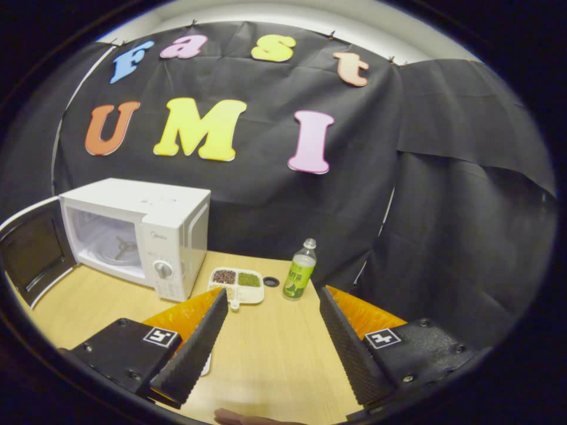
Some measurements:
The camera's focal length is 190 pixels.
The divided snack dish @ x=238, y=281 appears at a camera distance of 0.53 m.
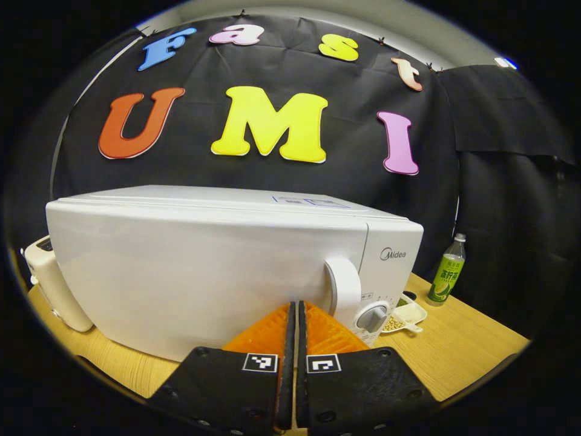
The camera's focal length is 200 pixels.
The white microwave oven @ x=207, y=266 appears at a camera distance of 0.12 m.
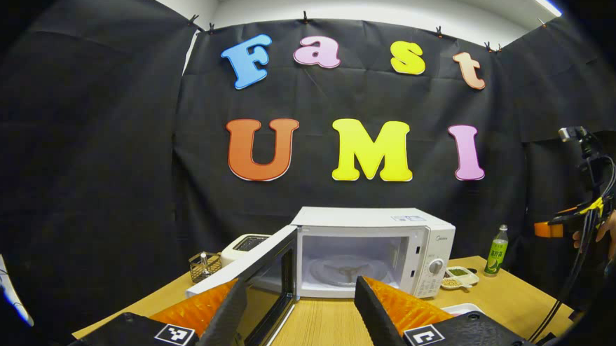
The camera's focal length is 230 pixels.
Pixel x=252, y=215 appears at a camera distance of 0.86 m.
